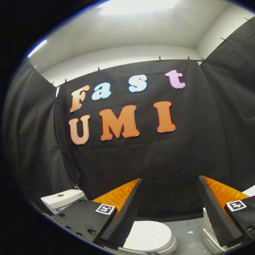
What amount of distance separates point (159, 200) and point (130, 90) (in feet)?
4.465

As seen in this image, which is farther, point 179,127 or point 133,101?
point 133,101

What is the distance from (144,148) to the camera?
105.5cm

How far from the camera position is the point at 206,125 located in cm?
96.6

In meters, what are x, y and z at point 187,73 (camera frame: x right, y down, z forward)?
(0.691, -0.821, 1.197)

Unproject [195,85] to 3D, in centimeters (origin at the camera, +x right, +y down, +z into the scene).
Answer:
(75.8, -60.0, 112.8)

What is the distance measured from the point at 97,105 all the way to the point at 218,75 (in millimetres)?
1494

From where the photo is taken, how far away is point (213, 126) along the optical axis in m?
0.937

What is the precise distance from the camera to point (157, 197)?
925 mm

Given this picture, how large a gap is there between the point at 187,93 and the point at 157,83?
1.222 feet

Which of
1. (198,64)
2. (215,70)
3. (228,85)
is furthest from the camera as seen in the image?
(198,64)

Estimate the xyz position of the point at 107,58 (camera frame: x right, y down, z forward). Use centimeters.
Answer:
(-53.7, -148.2, 186.2)

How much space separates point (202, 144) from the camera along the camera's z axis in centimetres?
93.0

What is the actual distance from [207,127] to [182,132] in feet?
0.889

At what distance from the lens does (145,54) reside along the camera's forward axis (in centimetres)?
188.0

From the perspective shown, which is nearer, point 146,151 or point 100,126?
point 146,151

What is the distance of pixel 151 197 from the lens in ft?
3.091

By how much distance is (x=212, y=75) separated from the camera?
1048 mm

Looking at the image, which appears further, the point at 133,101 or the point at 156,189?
the point at 133,101

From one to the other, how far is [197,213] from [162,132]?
113.0 cm

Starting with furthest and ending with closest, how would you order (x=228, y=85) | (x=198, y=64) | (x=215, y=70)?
(x=198, y=64)
(x=215, y=70)
(x=228, y=85)

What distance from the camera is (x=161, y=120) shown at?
3.593ft

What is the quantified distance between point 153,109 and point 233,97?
2.883 ft
